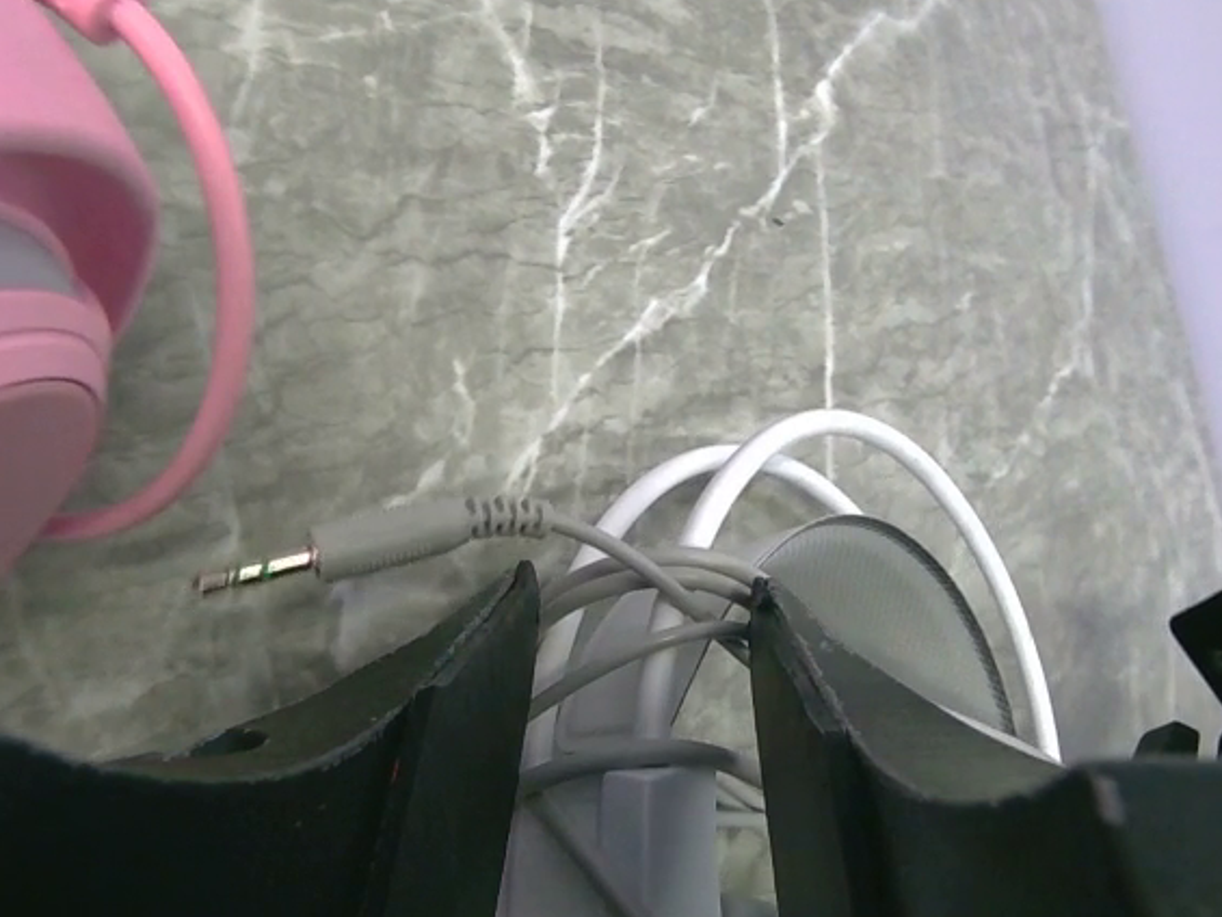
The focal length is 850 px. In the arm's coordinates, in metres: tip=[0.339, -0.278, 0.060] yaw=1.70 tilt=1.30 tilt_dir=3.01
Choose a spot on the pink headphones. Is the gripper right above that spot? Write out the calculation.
Pink headphones: pixel (70, 193)
Spot straight below the gripper: (619, 597)
Error right in the image ≈ -0.093 m
Error up in the image ≈ 0.020 m
Image right, in the arm's axes = (cos(yaw), sin(yaw)) = (cos(1.70), sin(1.70)) = (-0.129, 0.992)
Image up, in the arm's axes = (-sin(yaw), cos(yaw)) = (-0.992, -0.129)
Move = error right × image right + error up × image up = -0.093 × (-0.129, 0.992) + 0.020 × (-0.992, -0.129) = (-0.008, -0.095) m
Target = tip + move = (0.339, -0.278) + (-0.008, -0.095) = (0.331, -0.373) m
Distance to move = √((-0.008)² + (-0.095)²) = 0.095 m
Lined up (within 0.02 m)? 0.095 ≥ 0.02, so no
